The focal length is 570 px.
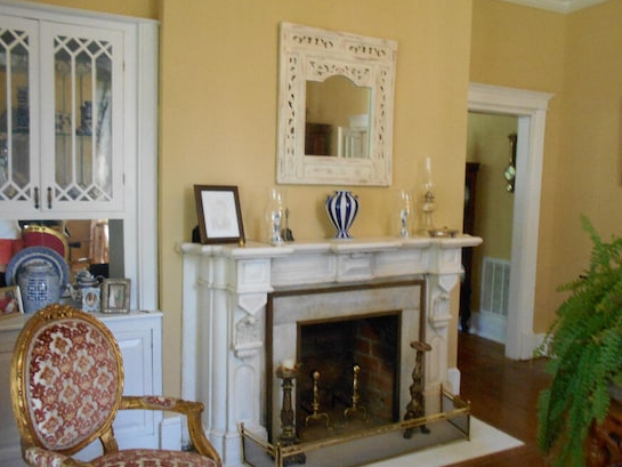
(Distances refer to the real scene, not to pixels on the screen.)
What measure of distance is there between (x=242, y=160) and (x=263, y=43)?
632mm

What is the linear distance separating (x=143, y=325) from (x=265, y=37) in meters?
1.65

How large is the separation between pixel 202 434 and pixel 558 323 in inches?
53.0

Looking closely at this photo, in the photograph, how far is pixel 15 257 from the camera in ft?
9.24

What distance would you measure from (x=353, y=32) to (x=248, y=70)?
716 millimetres

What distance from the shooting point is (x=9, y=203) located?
8.86 ft

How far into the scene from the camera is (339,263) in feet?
10.2

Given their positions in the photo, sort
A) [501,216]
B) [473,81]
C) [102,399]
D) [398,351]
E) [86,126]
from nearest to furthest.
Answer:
[102,399], [86,126], [398,351], [473,81], [501,216]

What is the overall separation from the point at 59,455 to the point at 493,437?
7.98 ft

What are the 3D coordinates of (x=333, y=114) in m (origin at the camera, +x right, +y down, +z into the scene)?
(0.13, -0.69, 3.32)

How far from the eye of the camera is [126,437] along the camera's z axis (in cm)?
288

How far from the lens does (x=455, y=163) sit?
3.75 m

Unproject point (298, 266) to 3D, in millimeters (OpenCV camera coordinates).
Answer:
(-66, 175, 3018)

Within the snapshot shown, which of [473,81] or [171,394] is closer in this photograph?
[171,394]

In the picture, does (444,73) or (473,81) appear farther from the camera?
(473,81)

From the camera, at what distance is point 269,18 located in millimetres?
3096

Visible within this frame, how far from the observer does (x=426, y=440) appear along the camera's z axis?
3.20 m

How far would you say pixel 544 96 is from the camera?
462 centimetres

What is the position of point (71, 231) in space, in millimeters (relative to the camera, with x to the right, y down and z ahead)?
(-1251, -12, 2977)

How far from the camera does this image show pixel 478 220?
567 centimetres

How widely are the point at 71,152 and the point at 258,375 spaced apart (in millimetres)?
1478

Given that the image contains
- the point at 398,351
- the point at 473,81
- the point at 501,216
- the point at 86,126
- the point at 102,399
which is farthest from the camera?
the point at 501,216

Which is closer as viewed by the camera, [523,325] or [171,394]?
[171,394]
